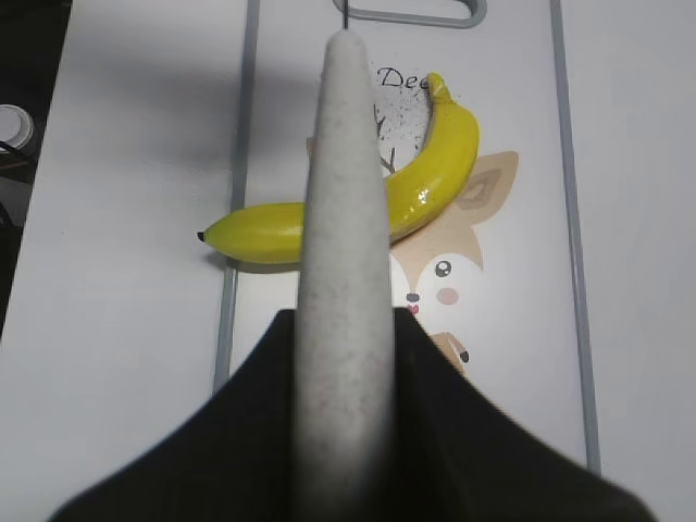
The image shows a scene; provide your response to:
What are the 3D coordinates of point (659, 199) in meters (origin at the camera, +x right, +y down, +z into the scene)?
(0.199, -0.027, 0.347)

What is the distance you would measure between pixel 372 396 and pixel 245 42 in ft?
1.04

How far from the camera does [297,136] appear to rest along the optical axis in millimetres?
338

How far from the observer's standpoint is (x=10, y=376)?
29.3 centimetres

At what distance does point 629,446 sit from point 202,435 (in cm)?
30.8

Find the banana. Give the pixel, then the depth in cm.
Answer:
(442, 158), 30.9 cm

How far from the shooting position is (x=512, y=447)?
0.07m

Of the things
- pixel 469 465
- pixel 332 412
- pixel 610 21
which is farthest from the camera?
pixel 610 21

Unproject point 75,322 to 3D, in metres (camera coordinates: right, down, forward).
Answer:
(-0.155, 0.046, 0.303)

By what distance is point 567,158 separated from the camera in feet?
1.14

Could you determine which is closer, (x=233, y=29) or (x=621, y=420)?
(x=621, y=420)

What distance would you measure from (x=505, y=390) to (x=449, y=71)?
0.678 feet

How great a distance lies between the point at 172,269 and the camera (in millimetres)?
315

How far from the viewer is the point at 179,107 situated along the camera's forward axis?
0.34 m

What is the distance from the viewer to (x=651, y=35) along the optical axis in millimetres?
378

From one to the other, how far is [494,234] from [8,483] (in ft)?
0.99

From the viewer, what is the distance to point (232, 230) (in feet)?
0.94

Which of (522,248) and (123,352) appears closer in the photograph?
(123,352)
